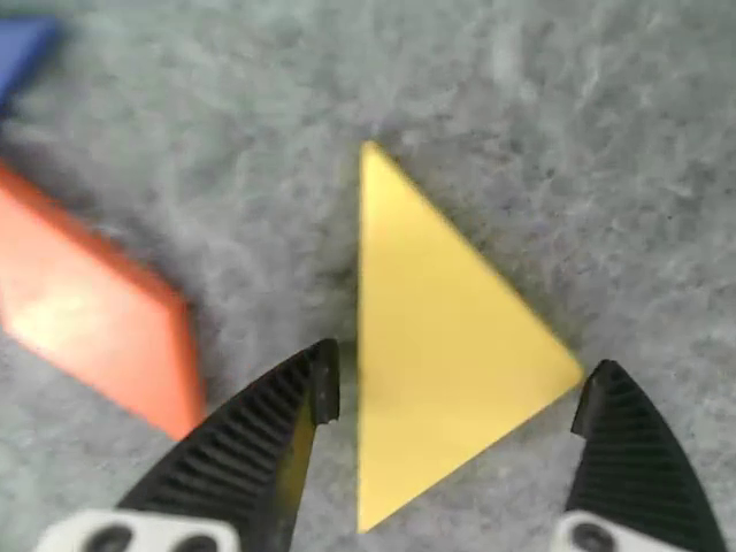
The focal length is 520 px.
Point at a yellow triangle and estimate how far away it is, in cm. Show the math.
Pixel: (461, 362)
Edge pixels: (359, 337), (555, 338)
Size in the image = √((555 − 359)² + (338 − 337)²) = 196 px
Physical size ≈ 4.2 cm
Distance = focal length × physical size / size in the image = 520 × 4.2 / 196 = 11.1 cm
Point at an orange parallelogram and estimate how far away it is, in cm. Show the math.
Pixel: (98, 315)
Edge pixels: (50, 361), (126, 257)
Size in the image = √((126 − 50)² + (361 − 257)²) = 129 px
Physical size ≈ 2.8 cm
Distance = focal length × physical size / size in the image = 520 × 2.8 / 129 = 11.3 cm
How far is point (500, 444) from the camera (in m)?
0.13
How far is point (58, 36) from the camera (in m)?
0.10
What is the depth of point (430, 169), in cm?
10.5
